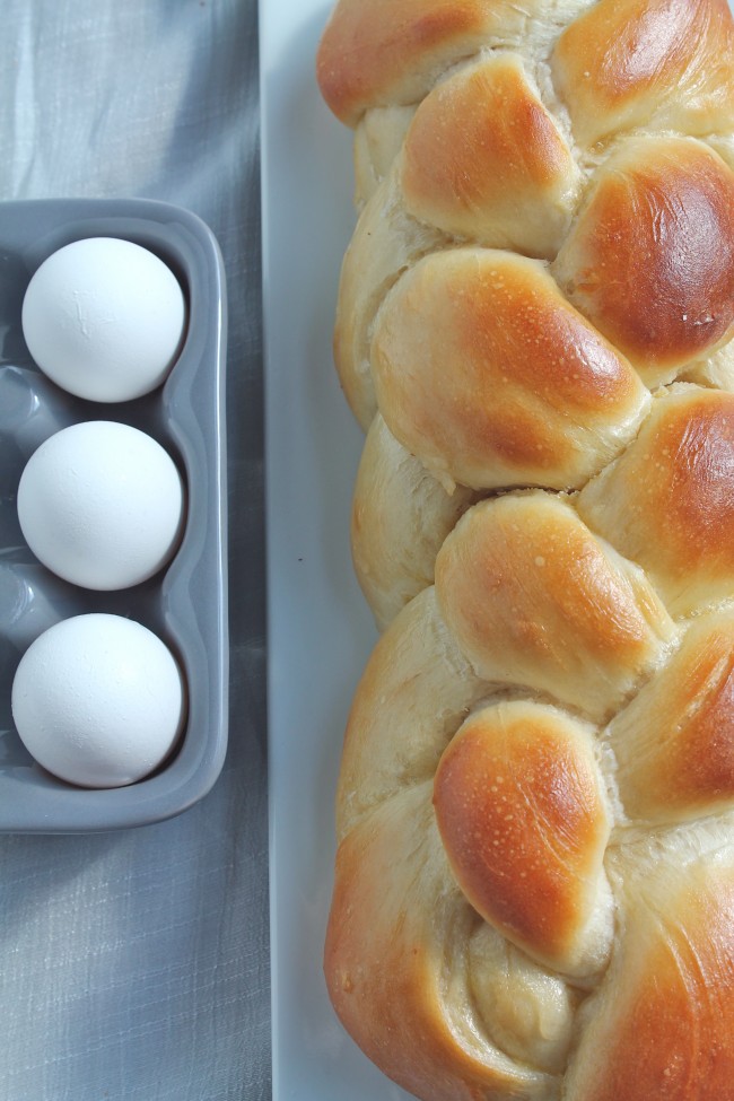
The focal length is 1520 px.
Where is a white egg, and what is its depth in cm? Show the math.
Location: (99, 701)
Endpoints: (45, 631), (151, 769)
Span in pixels = √((151 - 45)² + (769 - 631)²) = 174 px
Physical span ≈ 4.4 cm
Depth = focal length × physical span / span in pixels = 1520 × 4.4 / 174 = 38.4 cm
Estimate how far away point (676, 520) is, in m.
0.341
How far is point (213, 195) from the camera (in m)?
0.477
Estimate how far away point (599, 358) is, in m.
0.352
